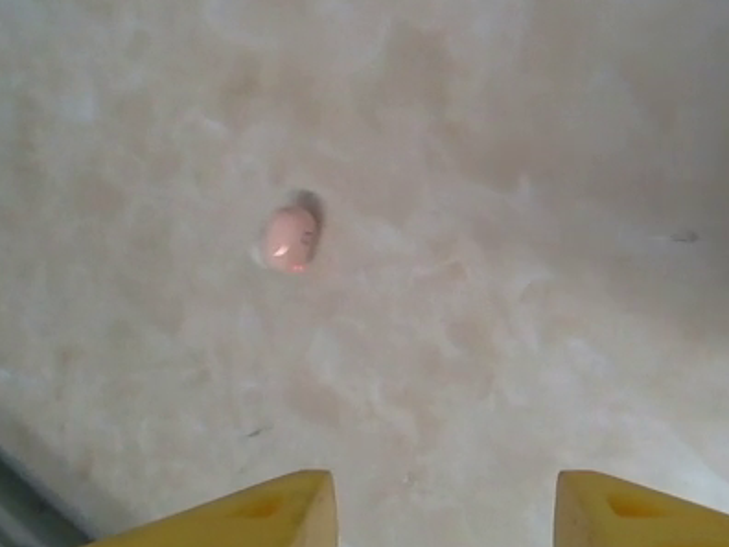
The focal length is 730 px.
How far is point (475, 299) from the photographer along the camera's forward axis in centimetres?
19.9

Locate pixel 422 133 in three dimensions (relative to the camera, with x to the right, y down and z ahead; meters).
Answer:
(0.017, -0.041, 0.209)

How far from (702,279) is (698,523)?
0.323 feet

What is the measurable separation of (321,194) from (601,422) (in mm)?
113

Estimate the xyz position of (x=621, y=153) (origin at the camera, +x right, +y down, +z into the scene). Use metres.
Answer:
(0.062, -0.029, 0.169)

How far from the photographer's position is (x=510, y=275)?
191 mm

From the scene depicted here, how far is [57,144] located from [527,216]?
24.7cm

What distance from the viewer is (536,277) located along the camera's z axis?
18.6cm

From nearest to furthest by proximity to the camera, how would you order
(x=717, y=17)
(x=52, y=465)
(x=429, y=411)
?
(x=717, y=17)
(x=429, y=411)
(x=52, y=465)

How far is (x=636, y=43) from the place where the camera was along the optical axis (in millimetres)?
166

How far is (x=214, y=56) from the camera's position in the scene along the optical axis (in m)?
0.27

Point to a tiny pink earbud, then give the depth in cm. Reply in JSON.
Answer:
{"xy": [289, 236], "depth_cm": 23.3}

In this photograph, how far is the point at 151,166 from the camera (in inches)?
11.73

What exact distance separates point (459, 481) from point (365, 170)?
0.10 metres

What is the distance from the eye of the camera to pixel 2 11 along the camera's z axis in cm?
38.4

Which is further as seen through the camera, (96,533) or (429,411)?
(96,533)

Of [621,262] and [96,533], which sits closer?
[621,262]

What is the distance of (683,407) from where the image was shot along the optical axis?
0.16 m
